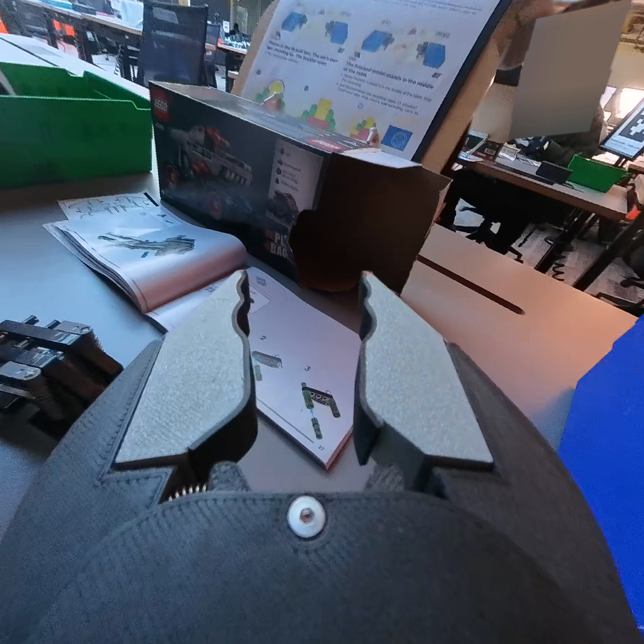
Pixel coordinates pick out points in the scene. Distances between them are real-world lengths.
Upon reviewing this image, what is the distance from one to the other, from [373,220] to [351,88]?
8.22 inches

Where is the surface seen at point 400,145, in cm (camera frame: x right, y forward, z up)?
(9.4, 37.0, 21.6)

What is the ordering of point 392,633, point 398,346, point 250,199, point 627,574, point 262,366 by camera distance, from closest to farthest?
point 392,633, point 398,346, point 627,574, point 262,366, point 250,199

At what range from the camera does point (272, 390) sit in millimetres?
238

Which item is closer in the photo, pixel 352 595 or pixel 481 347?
pixel 352 595

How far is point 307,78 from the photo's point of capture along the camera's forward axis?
15.86 inches

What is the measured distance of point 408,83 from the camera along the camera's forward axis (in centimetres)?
36.1

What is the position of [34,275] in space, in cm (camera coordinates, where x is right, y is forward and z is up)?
(-26.2, 26.6, 4.3)

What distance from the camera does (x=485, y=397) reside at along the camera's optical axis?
79mm

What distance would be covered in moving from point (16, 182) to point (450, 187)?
211.5 cm

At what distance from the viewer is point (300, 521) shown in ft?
0.177

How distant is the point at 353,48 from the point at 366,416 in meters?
0.483

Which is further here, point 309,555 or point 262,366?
point 262,366

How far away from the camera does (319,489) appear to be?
198 mm

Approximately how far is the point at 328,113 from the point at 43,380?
421mm

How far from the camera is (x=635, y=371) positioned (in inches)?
8.57

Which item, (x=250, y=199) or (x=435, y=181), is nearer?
(x=435, y=181)

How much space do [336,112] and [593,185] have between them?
169.6cm

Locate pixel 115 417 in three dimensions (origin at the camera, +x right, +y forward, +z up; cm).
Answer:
(-4.7, 6.9, -2.1)

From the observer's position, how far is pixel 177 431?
67 mm

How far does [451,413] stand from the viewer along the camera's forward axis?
0.246 ft

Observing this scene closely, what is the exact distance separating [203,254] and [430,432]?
0.291 metres

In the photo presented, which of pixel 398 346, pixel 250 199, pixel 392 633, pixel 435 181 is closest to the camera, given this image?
pixel 392 633
